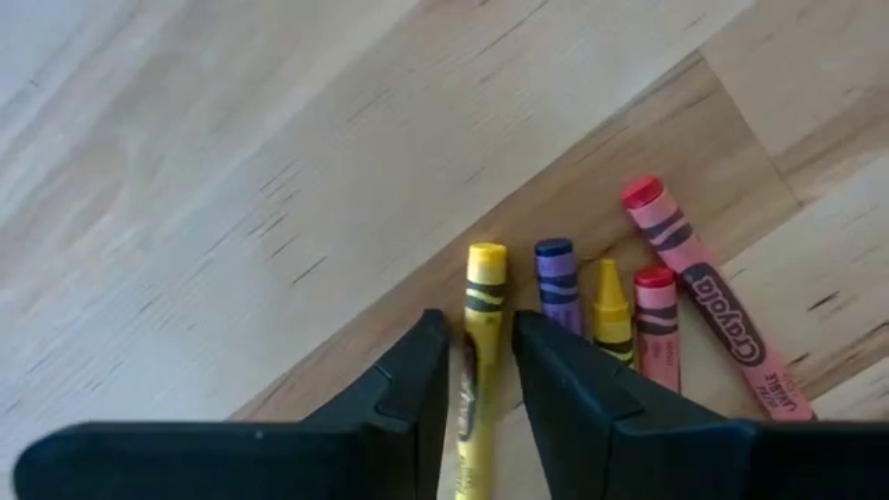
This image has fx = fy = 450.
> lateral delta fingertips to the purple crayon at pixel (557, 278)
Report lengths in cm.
1.2 centimetres to the right
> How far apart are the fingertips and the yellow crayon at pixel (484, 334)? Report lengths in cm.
1.5 centimetres
